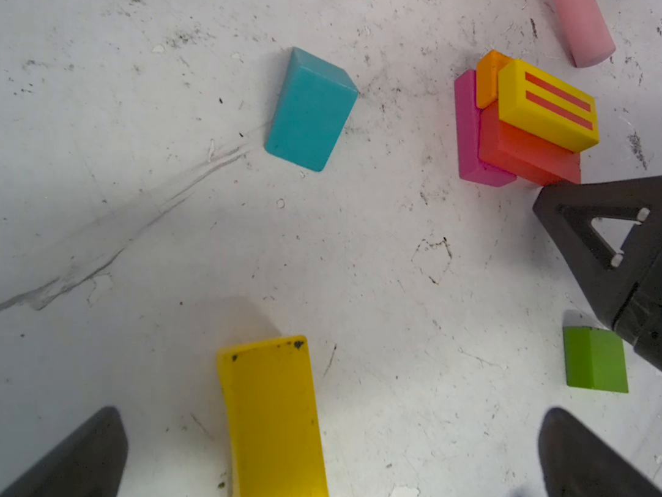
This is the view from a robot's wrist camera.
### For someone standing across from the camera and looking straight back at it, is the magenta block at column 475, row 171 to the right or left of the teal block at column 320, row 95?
left

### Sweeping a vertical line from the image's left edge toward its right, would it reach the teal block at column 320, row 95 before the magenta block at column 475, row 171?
yes

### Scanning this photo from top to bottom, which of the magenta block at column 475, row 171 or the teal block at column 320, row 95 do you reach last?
the magenta block

